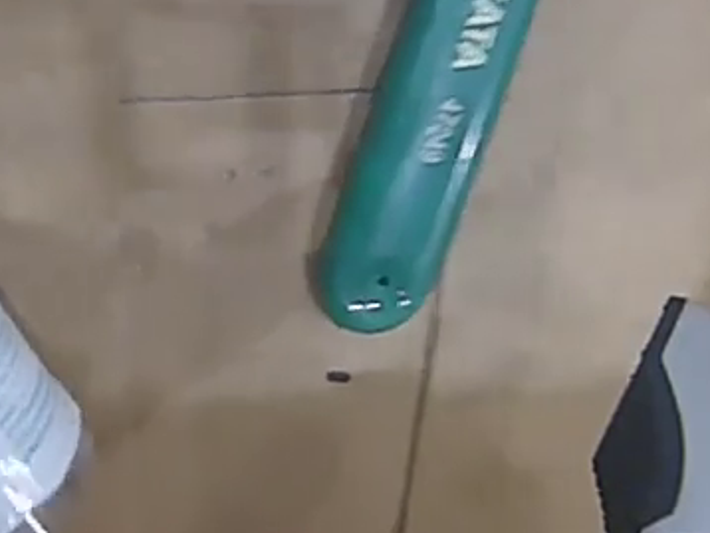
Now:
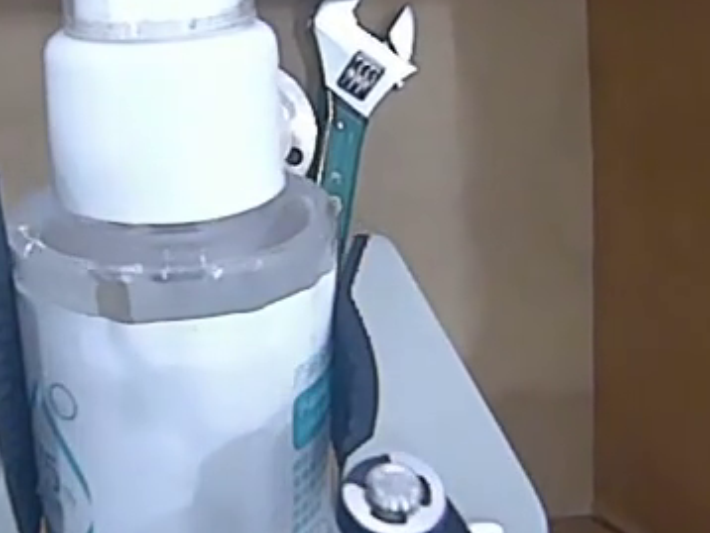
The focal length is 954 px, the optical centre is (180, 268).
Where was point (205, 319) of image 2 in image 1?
moved
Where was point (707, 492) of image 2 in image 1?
out of view
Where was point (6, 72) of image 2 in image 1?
out of view
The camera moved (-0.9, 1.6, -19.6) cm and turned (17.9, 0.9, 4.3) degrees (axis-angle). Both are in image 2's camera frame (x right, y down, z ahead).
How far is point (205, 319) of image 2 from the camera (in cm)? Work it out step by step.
In image 1: it moved, so can't triangulate
Estimated depth ~ 9.9 cm
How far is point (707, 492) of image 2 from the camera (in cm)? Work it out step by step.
In image 1: out of view, so can't triangulate
Estimated depth ~ 32.2 cm
